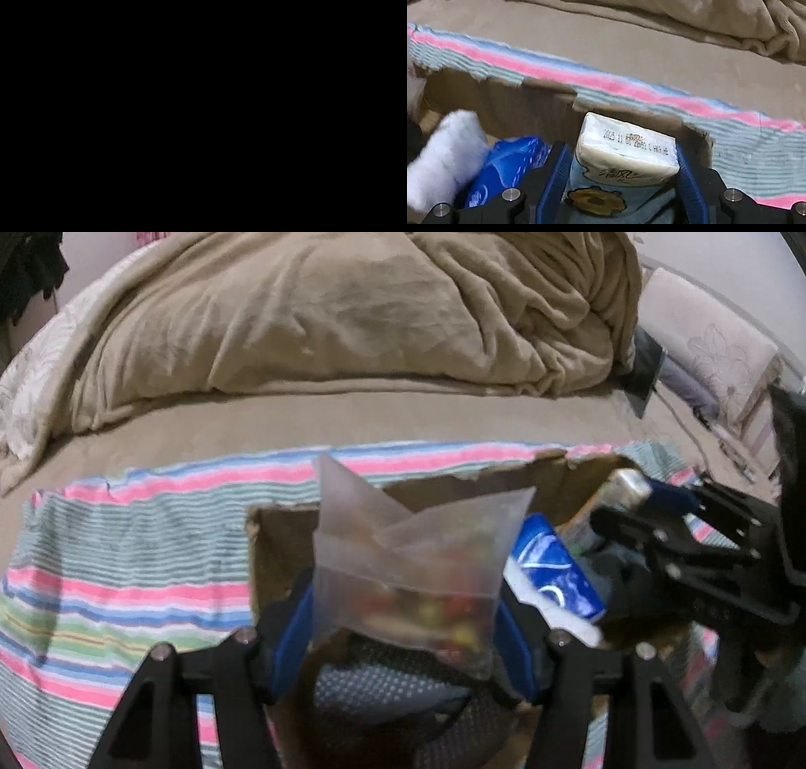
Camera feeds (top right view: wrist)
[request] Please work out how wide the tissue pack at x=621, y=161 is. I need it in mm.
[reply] 40 mm
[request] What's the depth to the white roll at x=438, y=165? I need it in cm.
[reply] 10.6 cm
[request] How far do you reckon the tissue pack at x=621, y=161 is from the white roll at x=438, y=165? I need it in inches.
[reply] 4.1 in
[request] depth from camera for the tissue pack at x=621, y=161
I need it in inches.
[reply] 3.7 in
